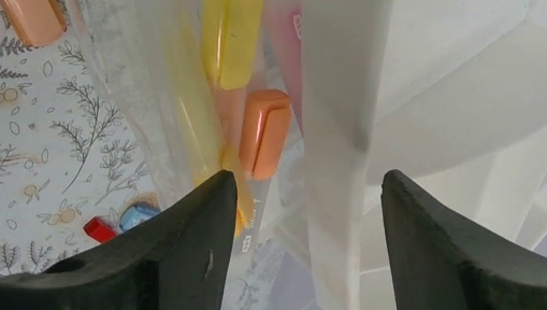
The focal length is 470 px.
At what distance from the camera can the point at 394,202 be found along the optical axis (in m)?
0.12

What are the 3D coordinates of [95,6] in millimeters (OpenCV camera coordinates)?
(-115, -96, 303)

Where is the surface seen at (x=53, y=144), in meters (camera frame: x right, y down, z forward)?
(-0.154, -0.008, 0.339)

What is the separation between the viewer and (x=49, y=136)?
0.33m

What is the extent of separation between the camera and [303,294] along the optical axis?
25.69 inches

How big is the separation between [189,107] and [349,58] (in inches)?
2.96

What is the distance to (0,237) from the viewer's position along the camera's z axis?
1.165 feet

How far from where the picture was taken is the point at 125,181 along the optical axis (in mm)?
399

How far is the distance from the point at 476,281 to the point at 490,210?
0.579 feet

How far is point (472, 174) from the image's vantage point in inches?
7.44

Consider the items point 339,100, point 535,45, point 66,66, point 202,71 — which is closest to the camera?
point 339,100

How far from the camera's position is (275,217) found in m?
0.28

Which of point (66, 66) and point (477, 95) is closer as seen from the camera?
point (477, 95)

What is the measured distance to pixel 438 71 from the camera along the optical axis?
0.21 m

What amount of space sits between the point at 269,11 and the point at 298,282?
1.722 feet

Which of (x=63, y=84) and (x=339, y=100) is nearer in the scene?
(x=339, y=100)

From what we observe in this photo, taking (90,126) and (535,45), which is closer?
(535,45)

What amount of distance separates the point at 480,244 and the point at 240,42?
0.426 ft

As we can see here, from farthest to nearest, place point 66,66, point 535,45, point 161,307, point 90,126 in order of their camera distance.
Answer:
point 90,126
point 66,66
point 535,45
point 161,307

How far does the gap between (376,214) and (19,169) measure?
24.8cm

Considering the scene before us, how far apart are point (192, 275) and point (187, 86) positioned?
95 millimetres

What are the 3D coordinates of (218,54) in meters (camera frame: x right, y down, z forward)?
(-0.021, -0.040, 0.183)

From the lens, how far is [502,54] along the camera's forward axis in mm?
226
